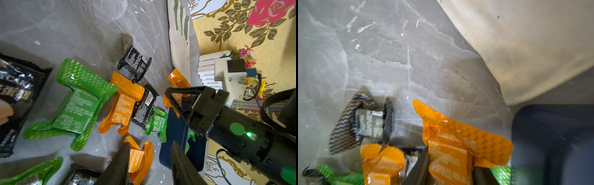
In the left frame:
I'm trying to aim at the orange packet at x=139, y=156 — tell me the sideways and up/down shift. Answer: Left by 1 inch; down by 4 inches
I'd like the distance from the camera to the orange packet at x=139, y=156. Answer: 7 inches
